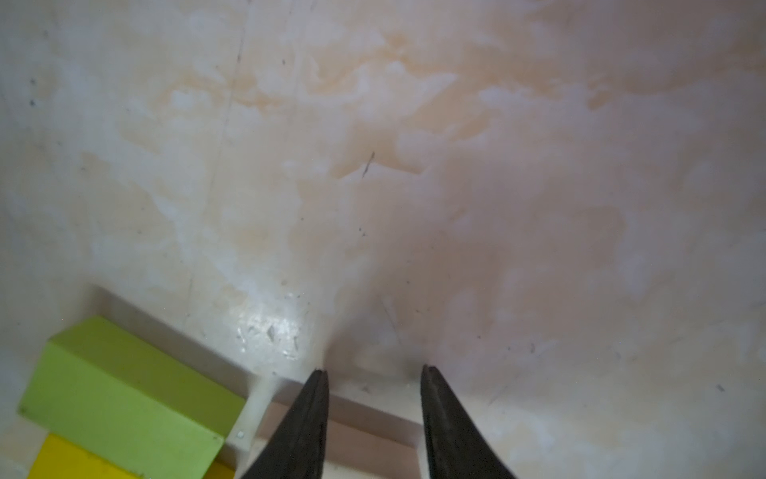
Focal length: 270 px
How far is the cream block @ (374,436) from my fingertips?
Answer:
2.6 centimeters
